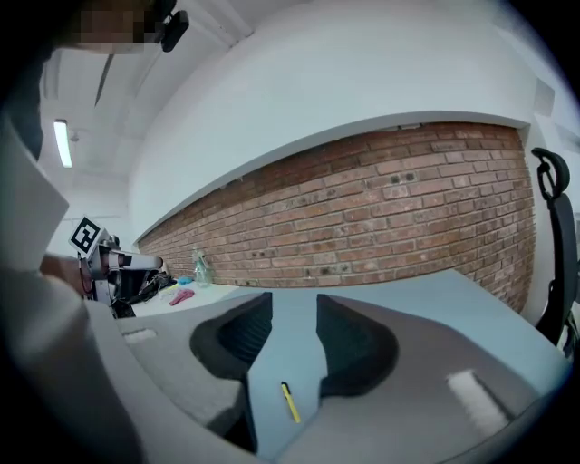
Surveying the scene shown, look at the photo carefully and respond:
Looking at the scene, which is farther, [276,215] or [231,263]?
[231,263]

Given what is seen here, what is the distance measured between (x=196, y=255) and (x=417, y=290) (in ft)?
4.15

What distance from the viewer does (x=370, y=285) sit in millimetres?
548

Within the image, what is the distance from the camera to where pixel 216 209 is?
0.86 m

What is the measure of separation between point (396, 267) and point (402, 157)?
0.48 meters

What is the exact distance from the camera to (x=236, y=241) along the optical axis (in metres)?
0.82

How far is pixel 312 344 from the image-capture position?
32.2cm

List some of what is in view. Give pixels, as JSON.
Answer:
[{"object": "knife", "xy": [290, 401]}]

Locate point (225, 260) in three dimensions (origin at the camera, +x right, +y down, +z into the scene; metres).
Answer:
(-0.471, 0.211, 0.875)

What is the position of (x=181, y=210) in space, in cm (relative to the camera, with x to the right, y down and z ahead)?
(-102.5, -17.4, 105.0)

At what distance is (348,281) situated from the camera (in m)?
0.60

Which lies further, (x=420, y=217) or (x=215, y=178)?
(x=215, y=178)

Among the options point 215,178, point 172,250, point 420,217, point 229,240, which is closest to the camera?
point 420,217

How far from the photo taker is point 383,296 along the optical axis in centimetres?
44.1

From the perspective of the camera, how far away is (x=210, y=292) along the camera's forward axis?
79.1cm

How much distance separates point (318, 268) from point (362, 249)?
0.736 feet

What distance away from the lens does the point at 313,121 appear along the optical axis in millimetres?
456

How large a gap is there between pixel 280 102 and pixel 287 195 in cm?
44.2
